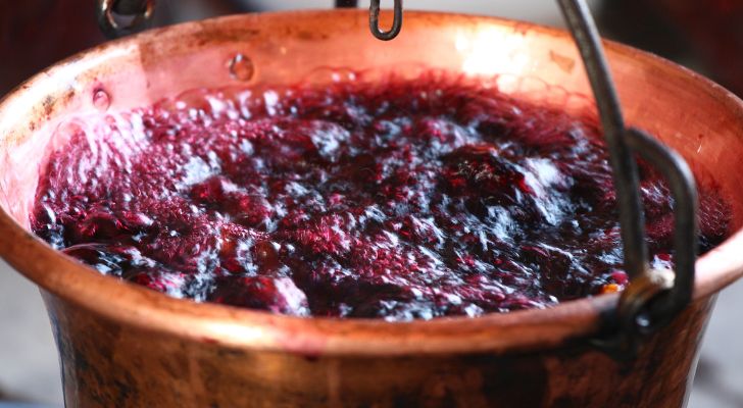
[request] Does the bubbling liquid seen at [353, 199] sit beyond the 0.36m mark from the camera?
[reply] Yes.
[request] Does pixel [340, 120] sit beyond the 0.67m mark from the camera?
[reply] Yes.
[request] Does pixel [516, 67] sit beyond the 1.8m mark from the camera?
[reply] No.
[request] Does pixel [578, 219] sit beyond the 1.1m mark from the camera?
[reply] No.
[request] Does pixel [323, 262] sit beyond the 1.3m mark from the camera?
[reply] No.
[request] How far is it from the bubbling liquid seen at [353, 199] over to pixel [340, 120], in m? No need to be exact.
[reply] My estimate is 0.14m.
